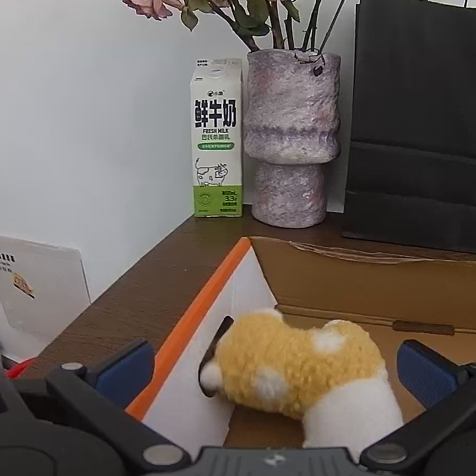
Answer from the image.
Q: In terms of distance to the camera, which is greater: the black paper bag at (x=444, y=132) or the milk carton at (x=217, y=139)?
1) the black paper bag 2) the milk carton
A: 2
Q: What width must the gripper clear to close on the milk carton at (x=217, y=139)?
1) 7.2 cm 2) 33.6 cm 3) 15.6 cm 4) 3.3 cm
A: 1
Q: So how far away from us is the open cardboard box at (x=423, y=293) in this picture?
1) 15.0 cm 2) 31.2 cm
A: 2
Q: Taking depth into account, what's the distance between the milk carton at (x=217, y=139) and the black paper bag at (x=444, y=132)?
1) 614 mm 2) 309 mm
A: 2
